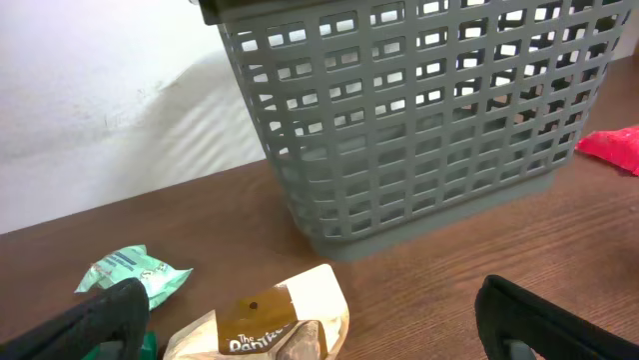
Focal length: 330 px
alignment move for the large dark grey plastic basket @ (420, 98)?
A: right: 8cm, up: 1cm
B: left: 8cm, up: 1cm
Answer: A
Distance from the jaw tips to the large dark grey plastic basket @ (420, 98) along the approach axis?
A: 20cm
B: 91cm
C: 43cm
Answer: A
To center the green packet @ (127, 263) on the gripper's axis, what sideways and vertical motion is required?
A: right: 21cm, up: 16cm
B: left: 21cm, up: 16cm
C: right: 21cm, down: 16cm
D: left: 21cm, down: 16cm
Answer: D
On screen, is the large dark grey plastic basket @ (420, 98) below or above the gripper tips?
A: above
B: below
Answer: A
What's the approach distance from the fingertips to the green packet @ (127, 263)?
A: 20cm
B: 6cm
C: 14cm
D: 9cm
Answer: A
